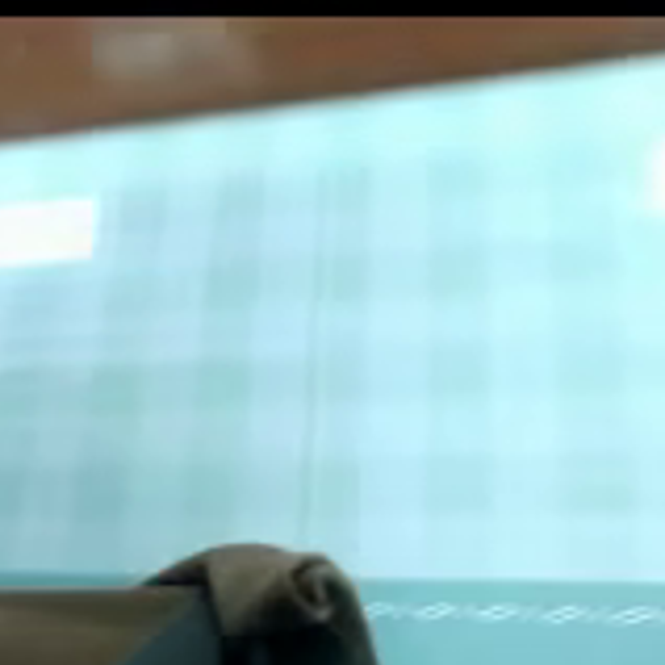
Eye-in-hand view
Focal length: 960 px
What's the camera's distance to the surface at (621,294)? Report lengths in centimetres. Depth: 61.9 centimeters.
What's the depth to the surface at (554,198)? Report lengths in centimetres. Roughly 66.0 centimeters.
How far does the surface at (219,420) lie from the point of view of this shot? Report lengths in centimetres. About 63.4 centimeters.
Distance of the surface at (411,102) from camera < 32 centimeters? No
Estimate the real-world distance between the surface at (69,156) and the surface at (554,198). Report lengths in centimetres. Looks like 37.3 centimeters.
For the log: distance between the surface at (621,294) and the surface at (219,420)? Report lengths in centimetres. Roughly 26.5 centimeters.
